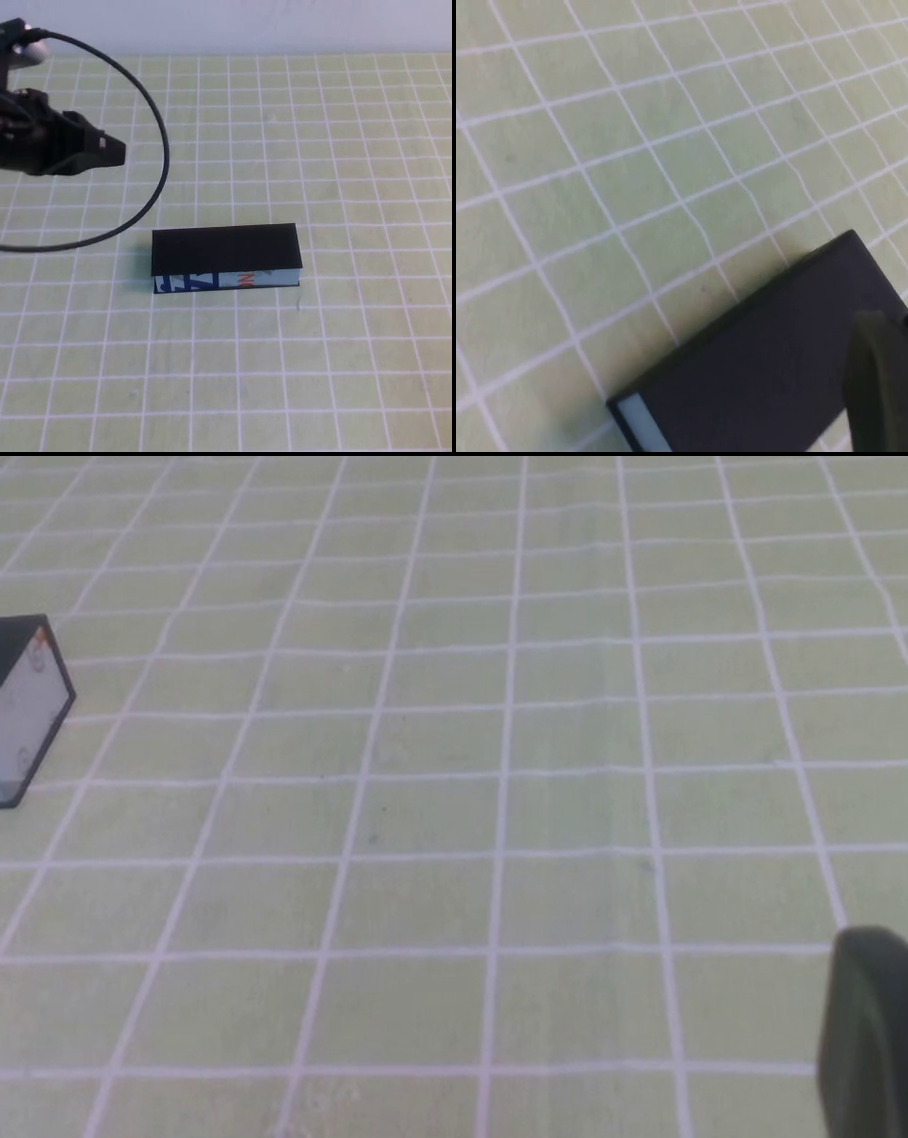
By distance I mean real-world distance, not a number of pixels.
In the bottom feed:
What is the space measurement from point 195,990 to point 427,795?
0.102 meters

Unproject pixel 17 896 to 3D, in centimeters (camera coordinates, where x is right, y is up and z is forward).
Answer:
(-13.8, -3.2, 35.6)

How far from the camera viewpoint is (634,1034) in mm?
288

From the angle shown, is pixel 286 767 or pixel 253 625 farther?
pixel 253 625

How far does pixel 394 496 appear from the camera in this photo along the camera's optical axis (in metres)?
0.560

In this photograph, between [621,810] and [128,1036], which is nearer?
[128,1036]

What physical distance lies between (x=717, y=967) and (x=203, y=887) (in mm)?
160

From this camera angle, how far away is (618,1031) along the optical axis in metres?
0.289

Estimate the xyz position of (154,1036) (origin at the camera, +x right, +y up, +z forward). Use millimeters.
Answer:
(-82, -66, 306)

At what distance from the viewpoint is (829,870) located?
32.5cm

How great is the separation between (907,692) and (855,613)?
2.17 inches

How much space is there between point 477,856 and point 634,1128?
0.353ft

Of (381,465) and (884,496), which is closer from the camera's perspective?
(884,496)

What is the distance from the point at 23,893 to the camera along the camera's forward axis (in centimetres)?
35.7

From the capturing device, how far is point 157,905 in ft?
1.135

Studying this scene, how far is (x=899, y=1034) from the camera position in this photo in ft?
0.279

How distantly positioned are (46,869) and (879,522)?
371 mm

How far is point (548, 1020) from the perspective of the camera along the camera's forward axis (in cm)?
29.4

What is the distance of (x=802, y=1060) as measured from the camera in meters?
0.276

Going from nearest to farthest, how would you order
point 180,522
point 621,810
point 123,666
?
point 621,810
point 123,666
point 180,522

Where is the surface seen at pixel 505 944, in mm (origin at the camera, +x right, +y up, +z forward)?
(15, -43, 317)

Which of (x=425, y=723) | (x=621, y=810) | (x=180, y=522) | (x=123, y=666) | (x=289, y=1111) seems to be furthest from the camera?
(x=180, y=522)

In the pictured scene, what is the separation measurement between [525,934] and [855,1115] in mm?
215
